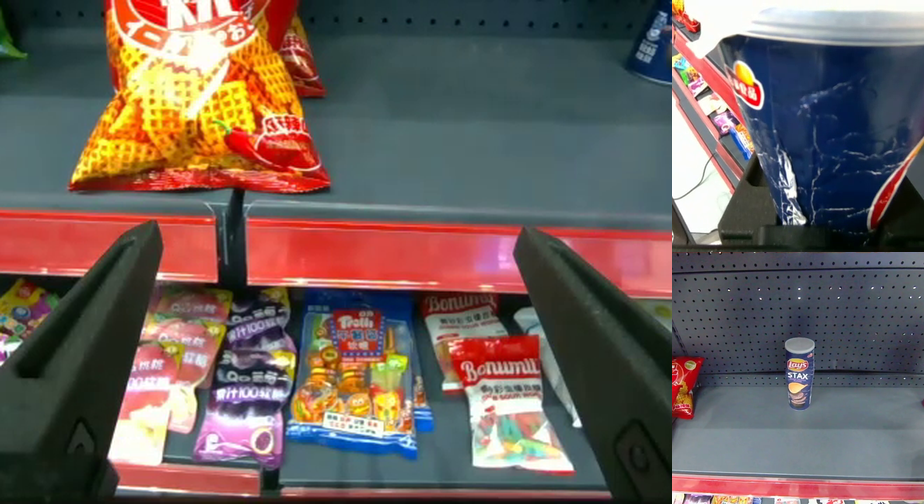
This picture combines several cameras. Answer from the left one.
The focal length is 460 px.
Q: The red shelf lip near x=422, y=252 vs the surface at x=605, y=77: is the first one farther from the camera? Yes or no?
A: no
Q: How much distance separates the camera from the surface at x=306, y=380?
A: Somewhere near 59.0 centimeters.
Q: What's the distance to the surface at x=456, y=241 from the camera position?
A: It's about 26.5 centimeters away.
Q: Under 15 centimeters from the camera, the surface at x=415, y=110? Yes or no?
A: no
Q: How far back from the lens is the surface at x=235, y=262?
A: The camera is 27.2 centimeters from the surface at x=235, y=262.
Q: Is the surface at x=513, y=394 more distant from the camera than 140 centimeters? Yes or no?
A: no
